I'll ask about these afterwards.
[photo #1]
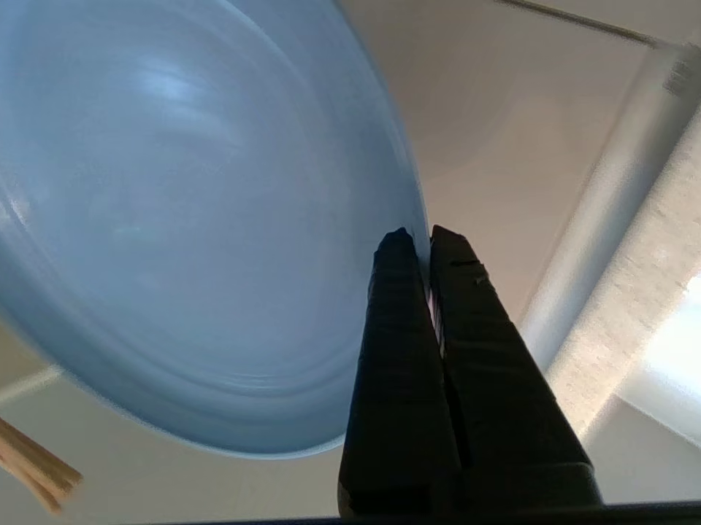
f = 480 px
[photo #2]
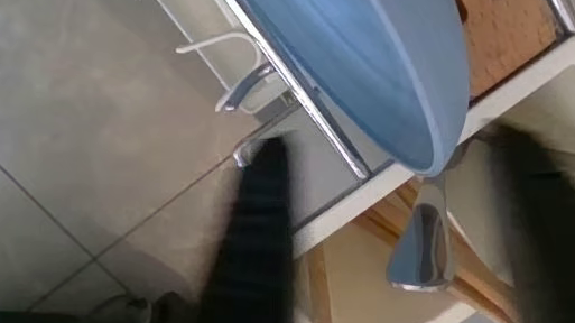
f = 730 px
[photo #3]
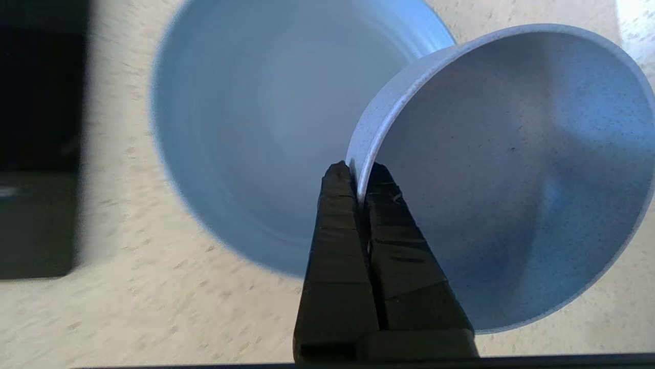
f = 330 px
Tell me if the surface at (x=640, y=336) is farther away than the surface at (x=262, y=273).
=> yes
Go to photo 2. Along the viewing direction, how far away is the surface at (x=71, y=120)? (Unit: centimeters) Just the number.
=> 84.7
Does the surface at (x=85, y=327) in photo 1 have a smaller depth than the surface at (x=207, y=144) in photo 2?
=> yes
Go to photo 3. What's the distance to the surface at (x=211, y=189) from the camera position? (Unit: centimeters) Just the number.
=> 19.5
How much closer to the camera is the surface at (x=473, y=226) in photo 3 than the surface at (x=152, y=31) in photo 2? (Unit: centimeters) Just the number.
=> 64.5
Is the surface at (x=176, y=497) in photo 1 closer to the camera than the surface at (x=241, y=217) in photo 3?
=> no
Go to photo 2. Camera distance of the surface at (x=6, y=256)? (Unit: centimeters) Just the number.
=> 89.3
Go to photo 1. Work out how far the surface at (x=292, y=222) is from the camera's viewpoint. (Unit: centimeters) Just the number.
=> 17.0
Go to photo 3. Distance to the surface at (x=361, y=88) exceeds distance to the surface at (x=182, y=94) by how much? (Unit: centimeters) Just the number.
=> 3.9
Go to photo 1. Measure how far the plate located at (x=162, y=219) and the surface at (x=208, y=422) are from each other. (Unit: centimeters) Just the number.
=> 8.7
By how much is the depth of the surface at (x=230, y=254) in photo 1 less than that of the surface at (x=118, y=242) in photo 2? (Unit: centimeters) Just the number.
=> 71.3
